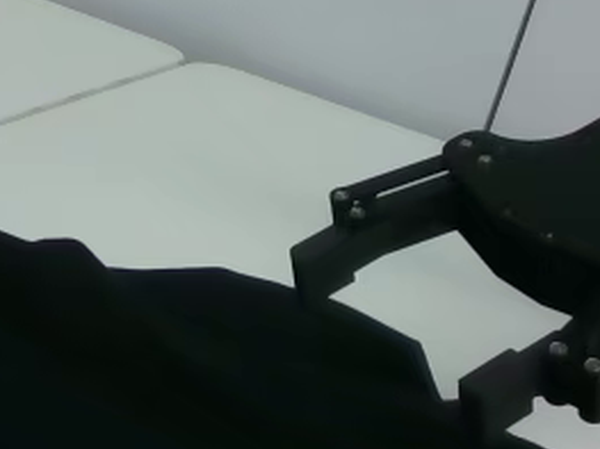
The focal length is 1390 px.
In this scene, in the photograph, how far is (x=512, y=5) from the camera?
2.607 feet

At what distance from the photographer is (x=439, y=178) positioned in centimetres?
42.2

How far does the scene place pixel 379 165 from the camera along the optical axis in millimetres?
748

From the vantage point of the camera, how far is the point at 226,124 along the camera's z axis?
742mm

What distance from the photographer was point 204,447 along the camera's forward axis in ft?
1.38

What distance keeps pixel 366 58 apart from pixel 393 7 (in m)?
0.03

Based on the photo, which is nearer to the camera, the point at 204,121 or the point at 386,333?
the point at 386,333

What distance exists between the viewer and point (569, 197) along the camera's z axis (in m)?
0.40

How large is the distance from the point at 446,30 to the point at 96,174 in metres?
0.27

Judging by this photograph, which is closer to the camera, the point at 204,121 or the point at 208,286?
the point at 208,286

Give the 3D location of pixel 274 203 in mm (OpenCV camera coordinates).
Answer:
(-12, -10, 654)

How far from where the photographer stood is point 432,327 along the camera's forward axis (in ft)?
1.88

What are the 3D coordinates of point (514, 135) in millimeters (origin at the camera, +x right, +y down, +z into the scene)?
(120, -51, 813)

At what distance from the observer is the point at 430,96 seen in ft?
2.71

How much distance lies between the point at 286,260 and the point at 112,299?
12.3 centimetres

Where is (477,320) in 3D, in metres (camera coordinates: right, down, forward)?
(0.073, 0.040, 0.590)

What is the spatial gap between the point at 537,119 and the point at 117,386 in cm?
43.3

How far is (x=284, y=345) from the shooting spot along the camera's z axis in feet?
1.63

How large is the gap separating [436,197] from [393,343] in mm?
114

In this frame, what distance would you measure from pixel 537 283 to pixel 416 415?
3.58 inches
